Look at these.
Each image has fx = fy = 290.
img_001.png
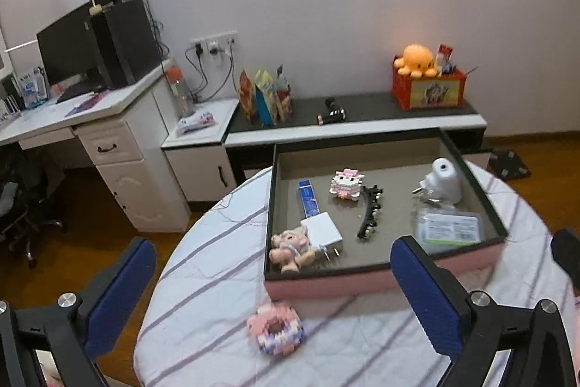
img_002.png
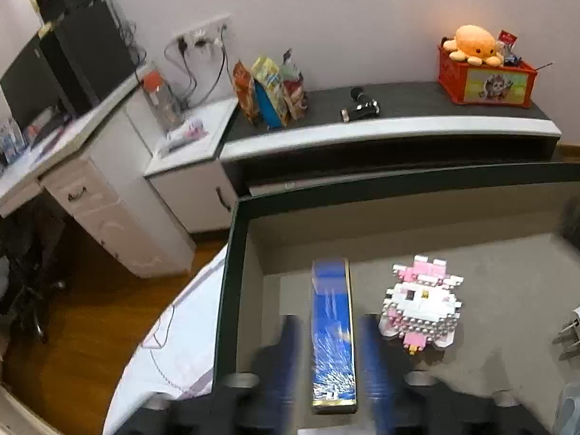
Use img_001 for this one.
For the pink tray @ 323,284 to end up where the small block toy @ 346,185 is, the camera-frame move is 2.0 inches to the right, 3.6 inches up and 4.7 inches forward.
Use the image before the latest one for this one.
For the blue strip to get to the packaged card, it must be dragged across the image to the right.
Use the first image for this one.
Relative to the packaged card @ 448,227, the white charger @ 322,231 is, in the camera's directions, 5.9 inches to the left, 0.3 inches down and 2.1 inches forward.
